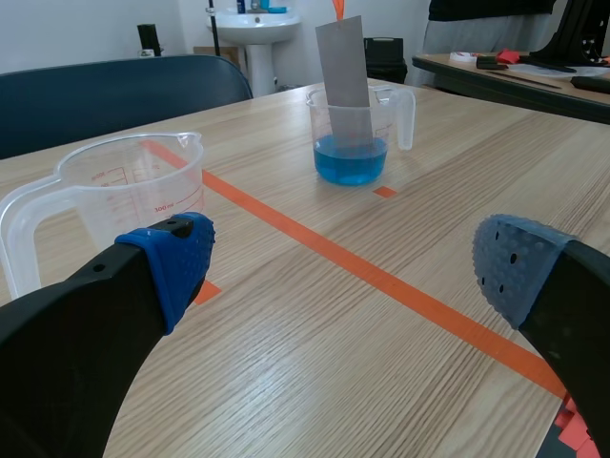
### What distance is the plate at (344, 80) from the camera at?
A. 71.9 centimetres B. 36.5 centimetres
B. 36.5 centimetres

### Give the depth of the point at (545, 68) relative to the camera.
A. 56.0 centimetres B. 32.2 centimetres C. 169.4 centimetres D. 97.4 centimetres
D. 97.4 centimetres

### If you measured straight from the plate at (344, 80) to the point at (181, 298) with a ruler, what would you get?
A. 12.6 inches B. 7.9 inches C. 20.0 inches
A. 12.6 inches

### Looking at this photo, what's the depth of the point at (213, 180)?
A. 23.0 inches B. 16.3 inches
B. 16.3 inches

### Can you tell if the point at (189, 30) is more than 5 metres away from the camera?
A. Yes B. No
B. No

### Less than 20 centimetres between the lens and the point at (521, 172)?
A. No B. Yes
A. No

